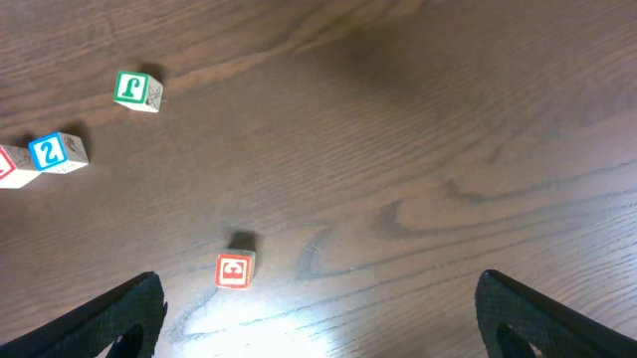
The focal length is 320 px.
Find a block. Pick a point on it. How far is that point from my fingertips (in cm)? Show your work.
Where the fingertips would meet: at (314, 296), depth ≈ 9.5 cm
Block: at (137, 93), depth ≈ 30.1 cm
Ahead = object depth - fingertip depth = 30.1 - 9.5 = 20.6 cm
Right of the fingertips ≈ -16.6 cm
Down from the fingertips ≈ -11.3 cm
Distance = √(ahead² + right² + down²) = √(20.6² + (-16.6)² + (-11.3)²) = 28.8 cm
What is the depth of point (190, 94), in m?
0.332
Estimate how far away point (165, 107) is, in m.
0.331
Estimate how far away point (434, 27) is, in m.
0.339
